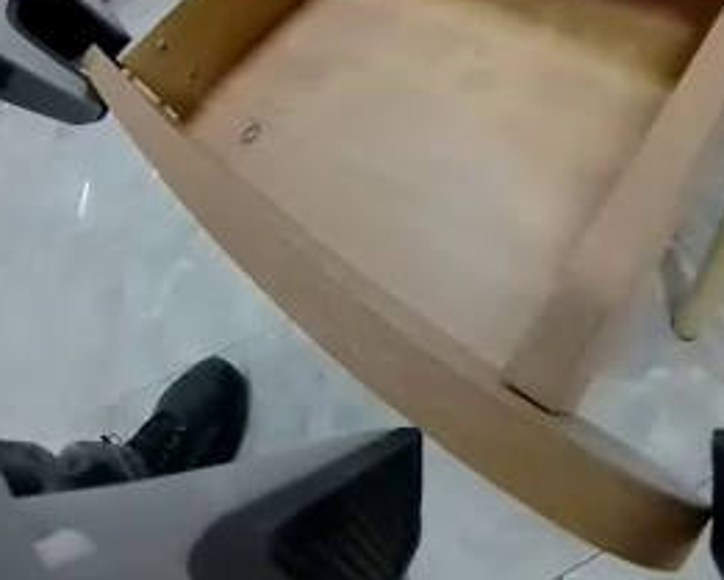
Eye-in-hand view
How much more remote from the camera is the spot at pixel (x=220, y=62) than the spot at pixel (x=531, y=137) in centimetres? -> 13.2 cm
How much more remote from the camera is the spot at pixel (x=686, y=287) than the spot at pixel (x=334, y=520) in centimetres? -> 33.2 cm
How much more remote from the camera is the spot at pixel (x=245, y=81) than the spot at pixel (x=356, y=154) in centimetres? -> 7.2 cm
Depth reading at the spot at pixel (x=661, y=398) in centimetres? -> 37.3 cm
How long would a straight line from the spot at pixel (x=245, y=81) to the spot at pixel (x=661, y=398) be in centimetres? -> 49.2 cm
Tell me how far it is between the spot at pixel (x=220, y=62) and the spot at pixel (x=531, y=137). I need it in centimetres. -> 25.2 cm
